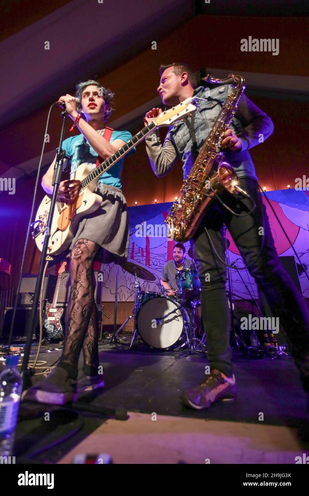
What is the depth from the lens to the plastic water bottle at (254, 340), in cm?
509.0
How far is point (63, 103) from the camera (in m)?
2.057
